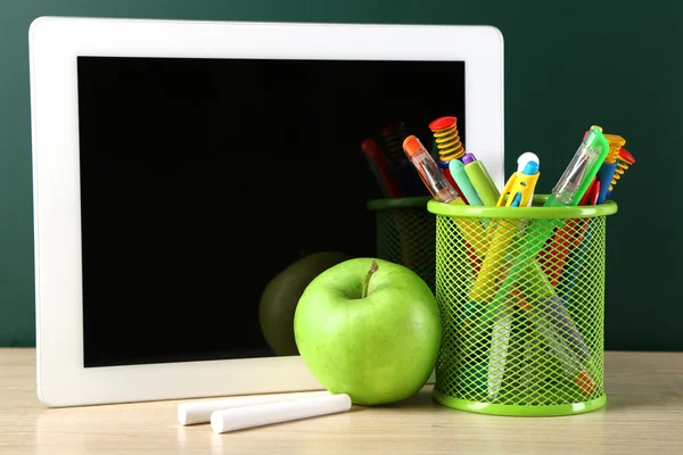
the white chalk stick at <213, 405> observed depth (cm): 67.2
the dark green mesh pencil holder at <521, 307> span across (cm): 9.8
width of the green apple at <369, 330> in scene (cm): 7.1
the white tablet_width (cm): 26.2
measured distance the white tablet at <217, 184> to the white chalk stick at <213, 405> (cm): 10.9
